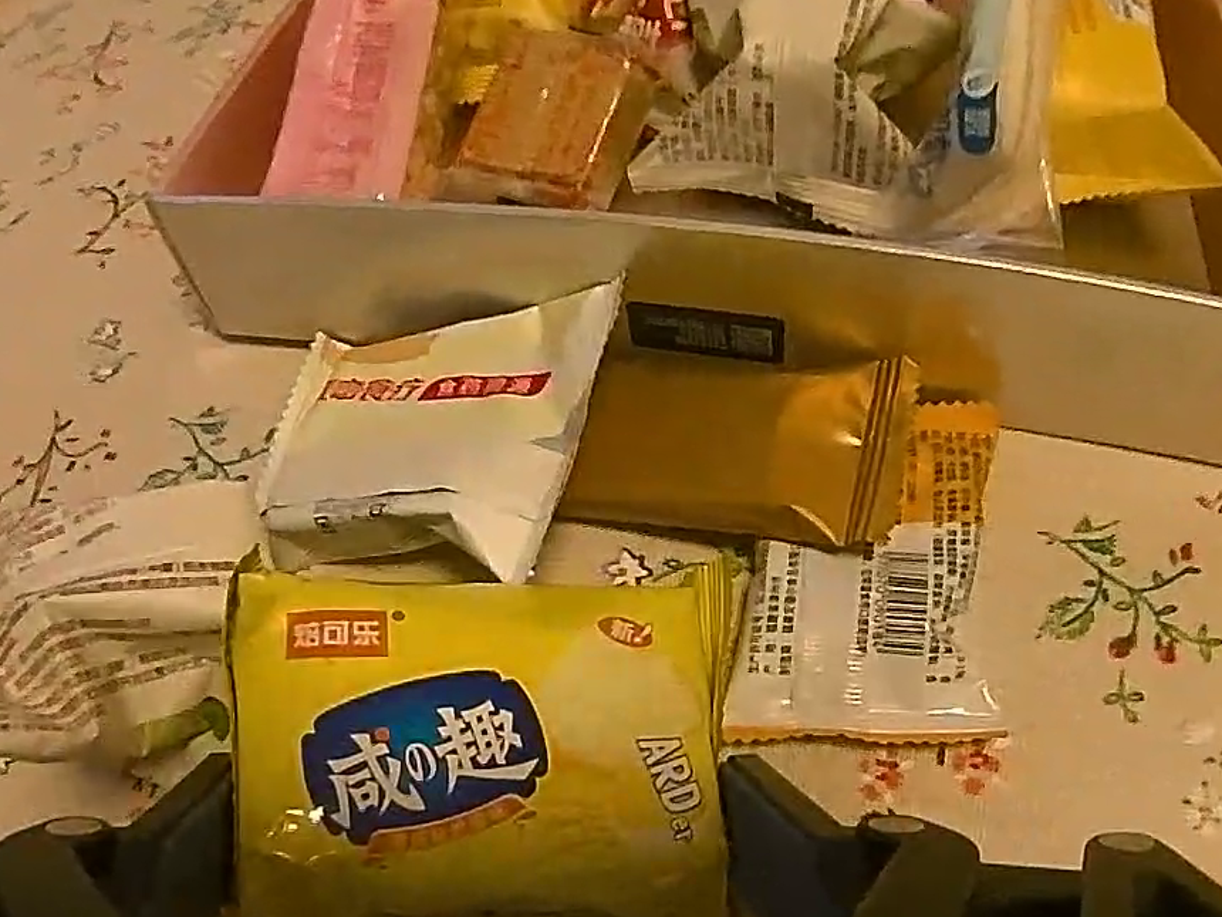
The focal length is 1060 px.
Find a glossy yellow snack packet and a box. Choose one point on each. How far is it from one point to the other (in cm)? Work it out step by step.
Glossy yellow snack packet: at (432, 748), depth ≈ 12.7 cm
Box: at (1174, 331), depth ≈ 16.2 cm
Gap across the image ≈ 14.8 cm
Depth gap = 16.2 - 12.7 = 3.5 cm
Distance = √(gap across the image² + depth gap²) = √(14.8² + 3.5²) = 15.2 cm
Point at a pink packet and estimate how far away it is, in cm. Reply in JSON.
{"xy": [361, 113], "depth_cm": 24.0}
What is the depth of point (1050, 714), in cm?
17.0
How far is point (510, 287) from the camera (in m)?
0.213
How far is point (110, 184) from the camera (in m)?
0.315
